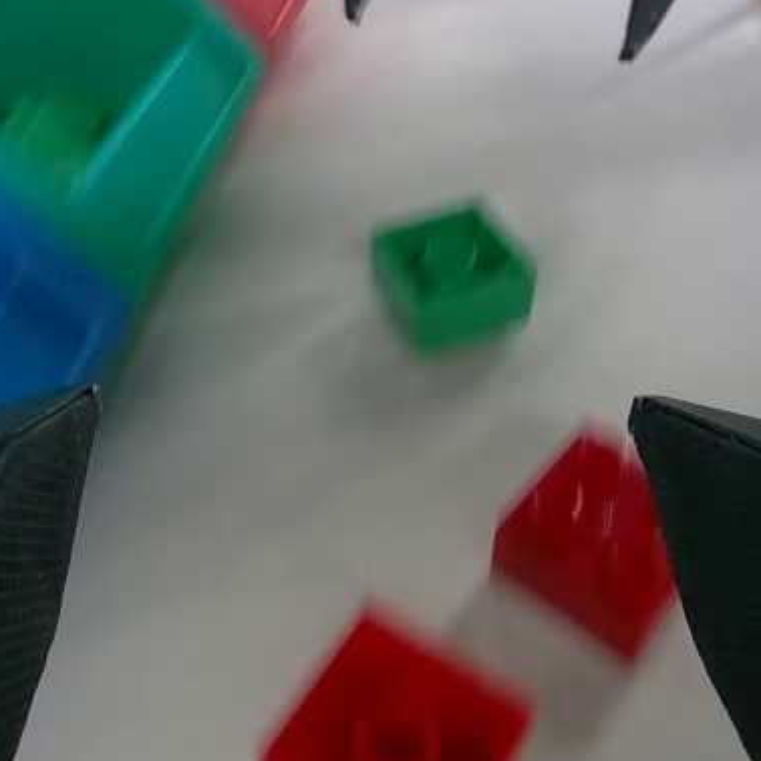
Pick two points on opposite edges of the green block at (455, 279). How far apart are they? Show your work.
Physical size ≈ 3.6 cm
Opposite edges: (436, 213), (476, 346)
Size in the image = √((476 − 436)² + (346 − 213)²) = 139 px
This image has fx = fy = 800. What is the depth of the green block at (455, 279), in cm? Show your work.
Distance from the camera = focal length × physical size / size in the image = 800 × 3.6 / 139 = 20.7 cm
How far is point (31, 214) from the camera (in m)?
0.170
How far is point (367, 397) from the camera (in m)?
0.208
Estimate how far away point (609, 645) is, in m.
0.148
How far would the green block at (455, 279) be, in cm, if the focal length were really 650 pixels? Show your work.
Distance from the camera = focal length × physical size / size in the image = 650 × 3.6 / 139 = 16.8 cm
